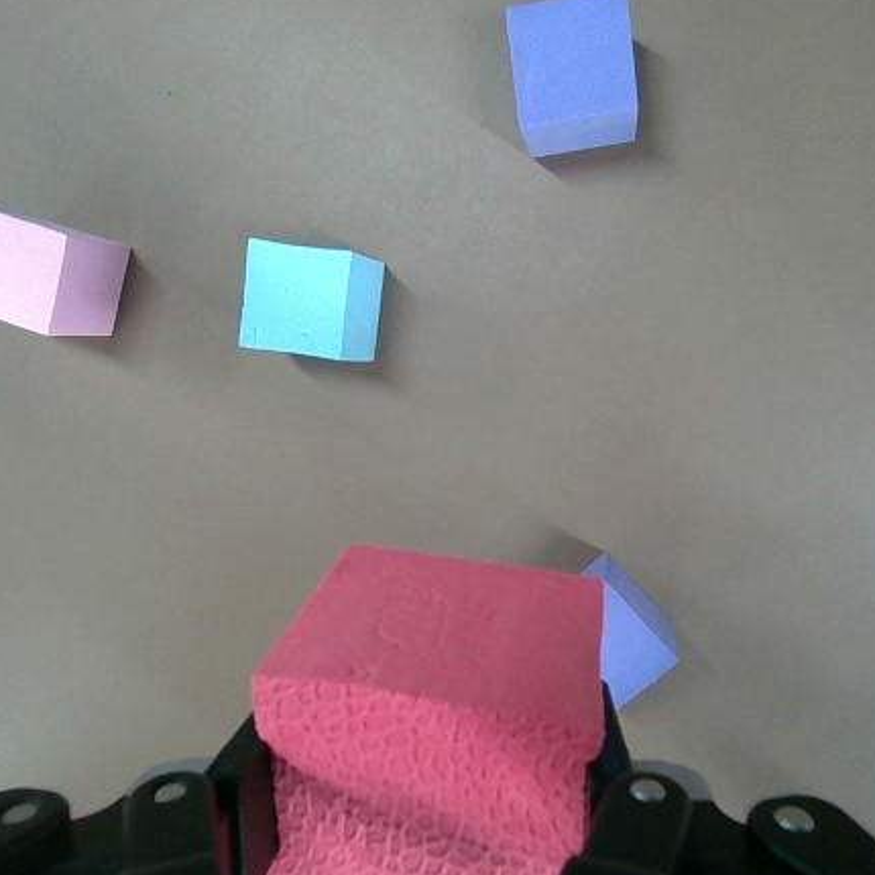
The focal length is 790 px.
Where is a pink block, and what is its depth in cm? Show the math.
Location: (43, 277)
Edge pixels: (29, 329), (55, 224)
Size in the image = √((55 - 29)² + (329 - 224)²) = 108 px
Physical size ≈ 6.2 cm
Distance from the camera = focal length × physical size / size in the image = 790 × 6.2 / 108 = 45.4 cm
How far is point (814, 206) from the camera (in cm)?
43.6
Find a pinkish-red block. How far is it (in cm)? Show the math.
Location: (428, 696)
Edge pixels: (261, 736), (598, 750)
Size in the image = √((598 - 261)² + (750 - 736)²) = 337 px
Physical size ≈ 5.7 cm
Distance from the camera = focal length × physical size / size in the image = 790 × 5.7 / 337 = 13.4 cm
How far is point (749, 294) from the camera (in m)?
0.447
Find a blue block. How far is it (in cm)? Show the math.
Location: (572, 43)
Edge pixels: (513, 78), (634, 63)
Size in the image = √((634 - 513)² + (78 - 63)²) = 122 px
Physical size ≈ 6.0 cm
Distance from the camera = focal length × physical size / size in the image = 790 × 6.0 / 122 = 38.9 cm
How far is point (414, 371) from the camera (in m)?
0.483
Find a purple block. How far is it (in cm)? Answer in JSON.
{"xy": [639, 644], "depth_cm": 42.0}
